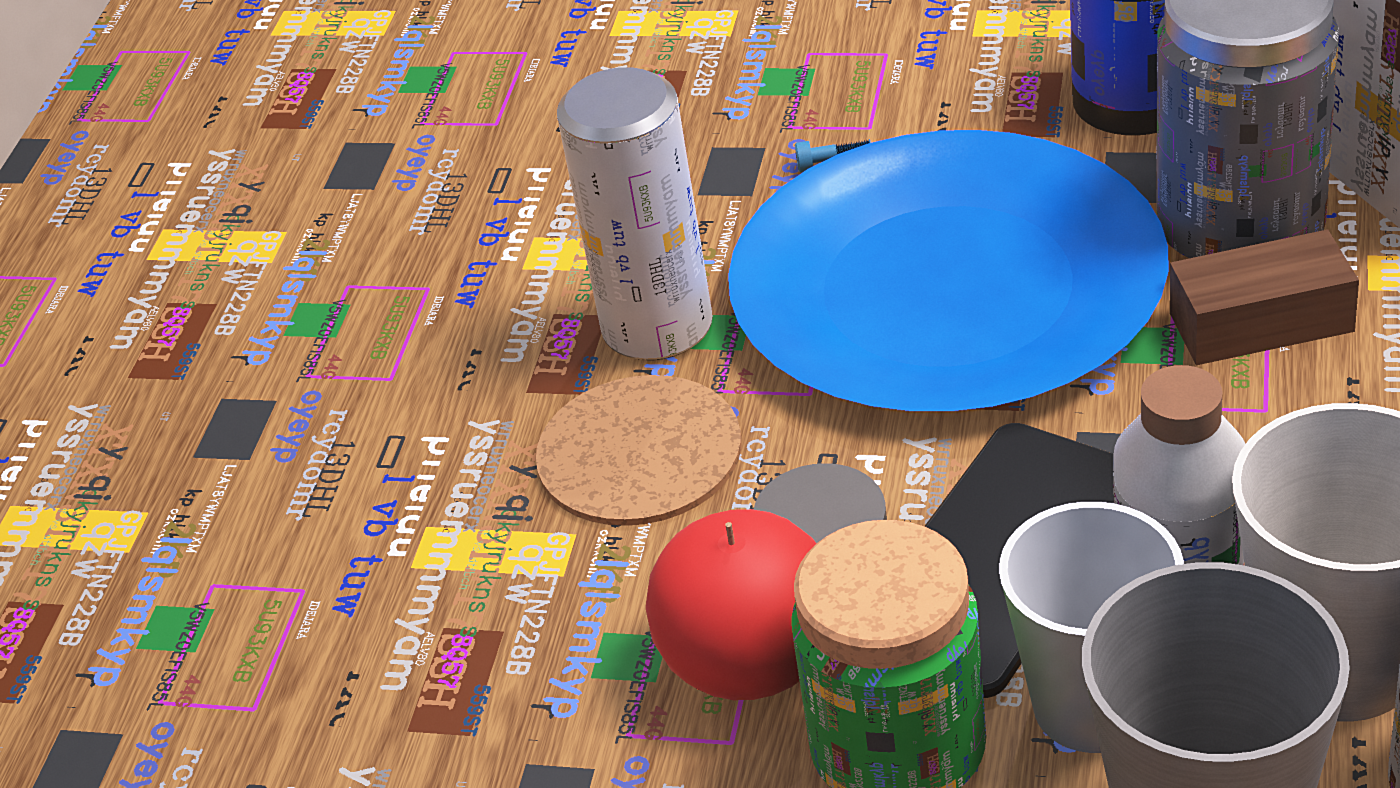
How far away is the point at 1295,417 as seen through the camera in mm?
876

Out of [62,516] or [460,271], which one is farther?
[460,271]

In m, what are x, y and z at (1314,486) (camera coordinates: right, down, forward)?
(0.235, 0.035, 0.896)

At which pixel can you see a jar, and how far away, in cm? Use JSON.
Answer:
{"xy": [1244, 121], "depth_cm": 102.4}

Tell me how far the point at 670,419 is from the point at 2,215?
0.418 meters

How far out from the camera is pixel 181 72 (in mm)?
1327

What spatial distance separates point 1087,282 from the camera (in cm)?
108.6

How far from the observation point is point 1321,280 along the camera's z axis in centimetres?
103.1

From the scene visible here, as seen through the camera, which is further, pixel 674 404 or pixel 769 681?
pixel 674 404

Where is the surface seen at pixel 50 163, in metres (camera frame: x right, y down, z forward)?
(-0.353, -0.125, 1.277)

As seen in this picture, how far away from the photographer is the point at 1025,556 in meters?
0.882

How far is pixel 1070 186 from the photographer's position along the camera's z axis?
1130mm

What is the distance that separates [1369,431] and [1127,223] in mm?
247

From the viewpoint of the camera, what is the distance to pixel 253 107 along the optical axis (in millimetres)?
1292

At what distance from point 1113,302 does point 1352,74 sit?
156 millimetres

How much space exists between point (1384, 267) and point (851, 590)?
37.4 centimetres

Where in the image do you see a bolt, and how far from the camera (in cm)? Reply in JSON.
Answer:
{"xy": [820, 152], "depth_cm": 117.8}

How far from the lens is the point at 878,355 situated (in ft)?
3.514
